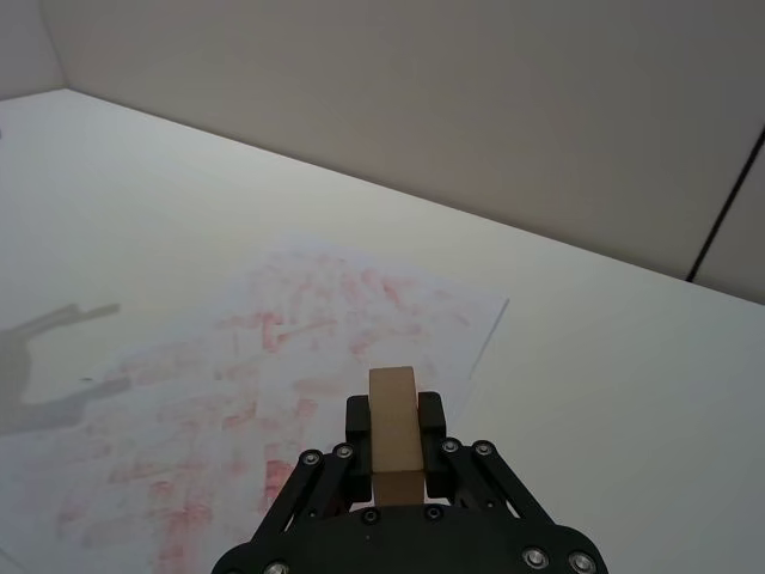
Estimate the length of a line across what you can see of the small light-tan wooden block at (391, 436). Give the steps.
Real size ≈ 1.6 cm
Opposite edges: (371, 438), (420, 434)
Apparent size = sqrt((420 - 371)^2 + (438 - 434)^2) = 49 px
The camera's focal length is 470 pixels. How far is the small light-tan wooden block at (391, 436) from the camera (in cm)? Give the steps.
Distance from the camera = focal length * real size / apparent size = 470 * 1.6 / 49 = 15.3 cm
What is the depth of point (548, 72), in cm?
36.9
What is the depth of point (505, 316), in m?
0.350
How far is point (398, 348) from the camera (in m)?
0.322
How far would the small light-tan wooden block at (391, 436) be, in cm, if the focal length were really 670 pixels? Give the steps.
Distance from the camera = focal length * real size / apparent size = 670 * 1.6 / 49 = 21.9 cm
